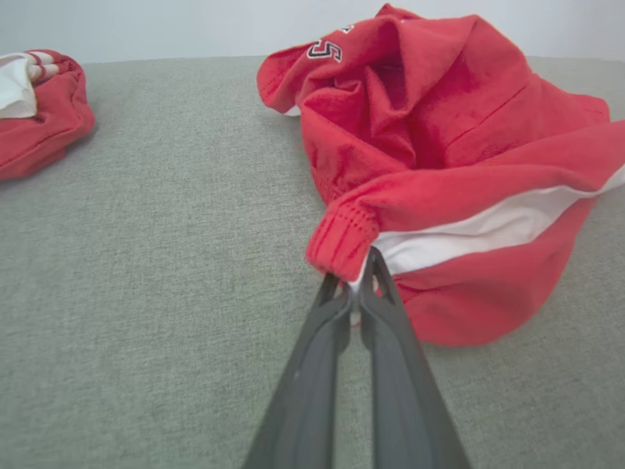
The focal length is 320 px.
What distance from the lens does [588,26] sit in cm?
56.3

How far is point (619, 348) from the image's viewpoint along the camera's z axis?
0.450 feet

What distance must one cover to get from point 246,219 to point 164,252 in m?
0.04

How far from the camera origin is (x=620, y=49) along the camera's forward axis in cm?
59.9

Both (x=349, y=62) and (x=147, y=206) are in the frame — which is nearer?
(x=349, y=62)

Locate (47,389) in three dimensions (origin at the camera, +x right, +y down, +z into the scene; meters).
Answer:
(-0.108, 0.063, 0.135)

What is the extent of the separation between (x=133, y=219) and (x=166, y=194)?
23 mm

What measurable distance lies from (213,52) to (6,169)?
1.357ft

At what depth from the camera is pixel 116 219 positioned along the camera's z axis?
18.7 centimetres

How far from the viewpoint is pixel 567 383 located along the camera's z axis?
0.13 metres

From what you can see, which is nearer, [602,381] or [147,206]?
[602,381]

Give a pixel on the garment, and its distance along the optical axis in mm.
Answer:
(456,150), 154 mm

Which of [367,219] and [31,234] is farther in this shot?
[31,234]

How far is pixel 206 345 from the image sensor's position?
143mm

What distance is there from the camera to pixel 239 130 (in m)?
0.24

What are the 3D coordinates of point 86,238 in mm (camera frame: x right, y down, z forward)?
(-118, 2, 179)

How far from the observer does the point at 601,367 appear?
0.13m

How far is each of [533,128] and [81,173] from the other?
27.0 centimetres
